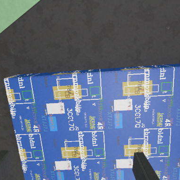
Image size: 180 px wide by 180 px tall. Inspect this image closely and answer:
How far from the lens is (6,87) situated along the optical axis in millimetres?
156

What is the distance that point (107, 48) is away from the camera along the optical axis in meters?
0.168

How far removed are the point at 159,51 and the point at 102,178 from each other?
158 mm

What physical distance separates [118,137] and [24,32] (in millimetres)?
155

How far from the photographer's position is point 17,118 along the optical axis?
6.45 inches

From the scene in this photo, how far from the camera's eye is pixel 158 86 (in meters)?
0.148

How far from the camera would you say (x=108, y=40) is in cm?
16.6

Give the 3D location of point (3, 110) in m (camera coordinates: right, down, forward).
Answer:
(-0.109, 0.026, 0.193)

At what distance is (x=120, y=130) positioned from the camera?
0.528ft

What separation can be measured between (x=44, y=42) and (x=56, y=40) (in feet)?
0.045

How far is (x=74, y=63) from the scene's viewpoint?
0.570 feet

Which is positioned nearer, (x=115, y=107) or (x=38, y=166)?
(x=115, y=107)

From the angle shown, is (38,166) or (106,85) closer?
(106,85)

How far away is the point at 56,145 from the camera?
0.169 metres

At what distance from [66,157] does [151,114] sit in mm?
105

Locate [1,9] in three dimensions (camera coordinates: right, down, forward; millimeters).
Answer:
(-493, -449, 847)
